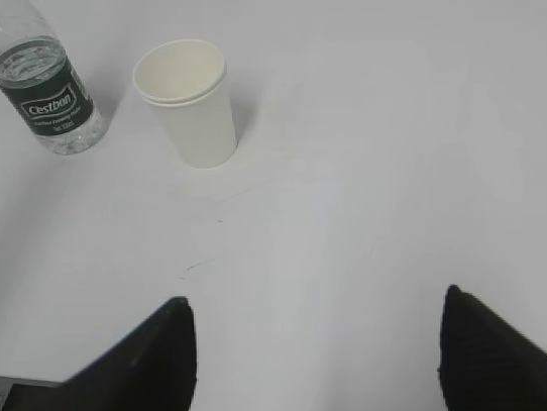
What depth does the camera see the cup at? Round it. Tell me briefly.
Around 36 centimetres.
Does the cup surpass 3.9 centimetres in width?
Yes.
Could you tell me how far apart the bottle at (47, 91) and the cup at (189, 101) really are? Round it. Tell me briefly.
~13 centimetres
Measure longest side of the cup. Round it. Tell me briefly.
About 10 centimetres, I think.
